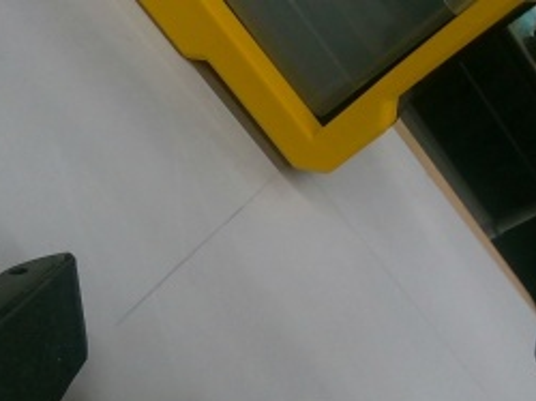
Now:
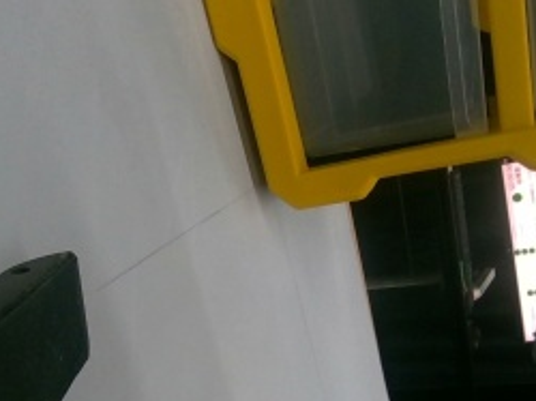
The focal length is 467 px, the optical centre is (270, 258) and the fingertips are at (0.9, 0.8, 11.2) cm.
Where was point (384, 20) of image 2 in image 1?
out of view
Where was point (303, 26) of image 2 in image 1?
out of view
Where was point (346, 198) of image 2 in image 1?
[371, 137]
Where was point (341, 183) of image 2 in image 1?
[359, 123]
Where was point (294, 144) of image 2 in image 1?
[296, 110]
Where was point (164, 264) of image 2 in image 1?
[192, 278]
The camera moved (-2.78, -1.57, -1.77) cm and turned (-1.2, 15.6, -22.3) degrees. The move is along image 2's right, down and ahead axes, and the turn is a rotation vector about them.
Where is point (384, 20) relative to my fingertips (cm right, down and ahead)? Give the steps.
Match in image 1: out of view, so can't triangulate
Depth by eye ≈ 18.6 cm
Right of the camera = (x - centre x) * depth / focal length = (384 - 270) * 18.6 / 467 = 4.5 cm
Down from the camera = (y - centre y) * depth / focal length = (20 - 258) * 18.6 / 467 = -9.5 cm
Offset = (right, down, depth) - fingertips = (4.5, -9.5, 18.6) - (0.9, 0.8, 11.2) = (3.6, -10.3, 7.4) cm
Between the fingers? no
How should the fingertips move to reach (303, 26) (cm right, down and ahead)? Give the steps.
Match in image 1: out of view, so can't triangulate
Depth by eye ≈ 19.8 cm
Right of the camera = (x - centre x) * depth / focal length = (303 - 270) * 19.8 / 467 = 1.4 cm
Down from the camera = (y - centre y) * depth / focal length = (26 - 258) * 19.8 / 467 = -9.8 cm
Offset = (right, down, depth) - fingertips = (1.4, -9.8, 19.8) - (0.9, 0.8, 11.2) = (0.5, -10.6, 8.6) cm
Between the fingers? no
